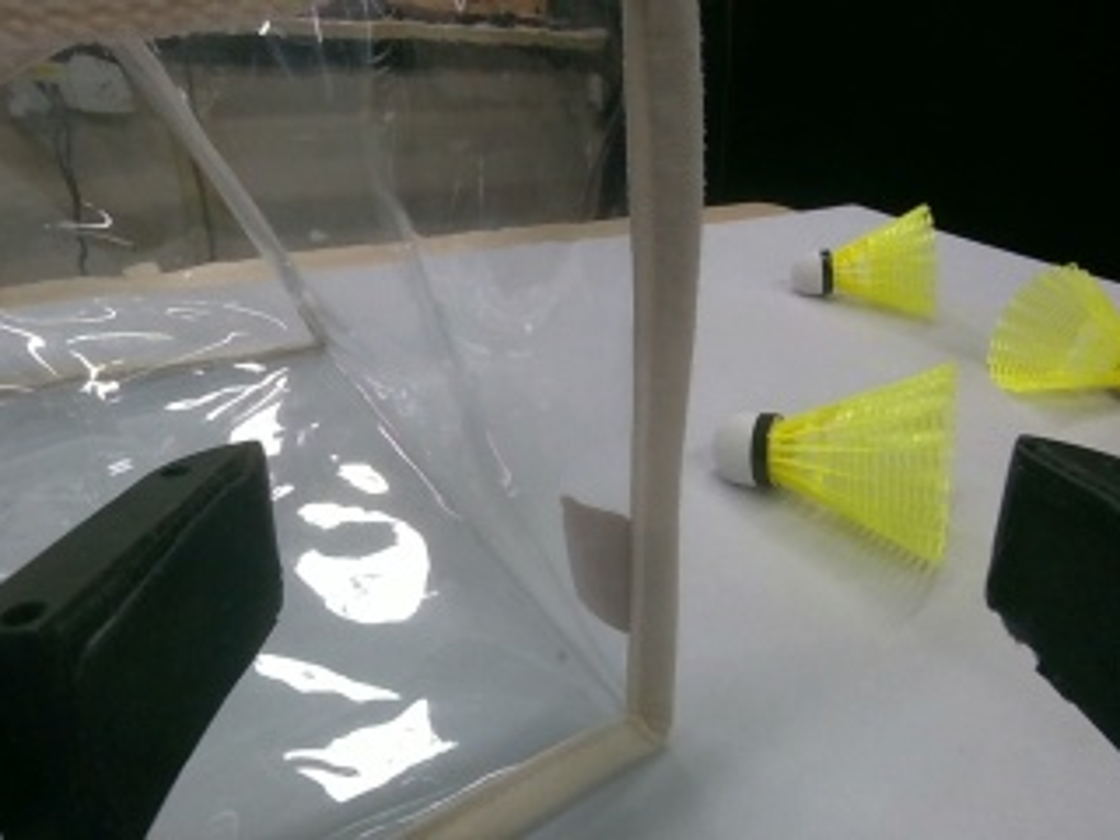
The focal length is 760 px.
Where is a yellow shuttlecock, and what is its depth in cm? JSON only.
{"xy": [859, 453], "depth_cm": 24.0}
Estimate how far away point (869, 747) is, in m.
0.18
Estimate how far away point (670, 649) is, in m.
0.17
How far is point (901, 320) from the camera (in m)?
0.45
